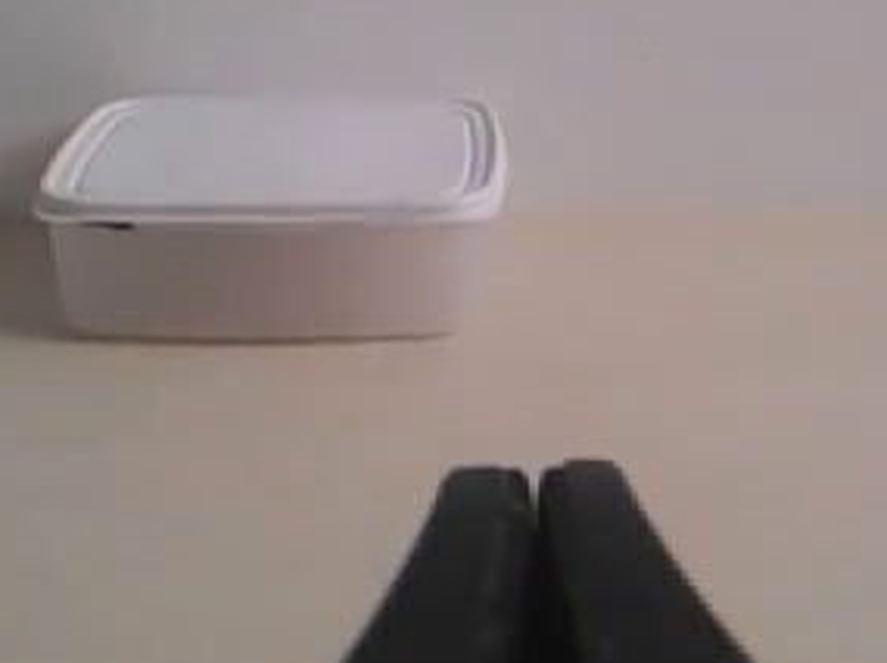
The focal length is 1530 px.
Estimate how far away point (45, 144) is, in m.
0.727
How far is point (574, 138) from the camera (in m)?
0.731
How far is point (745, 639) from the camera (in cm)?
45.1
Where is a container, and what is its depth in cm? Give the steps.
Position in the image: (269, 222)
Endpoints: (38, 219), (493, 219)
Size in the image = 493 − 38 = 455 px
Real size ≈ 17.7 cm
Distance = focal length × real size / size in the image = 1530 × 17.7 / 455 = 59.5 cm
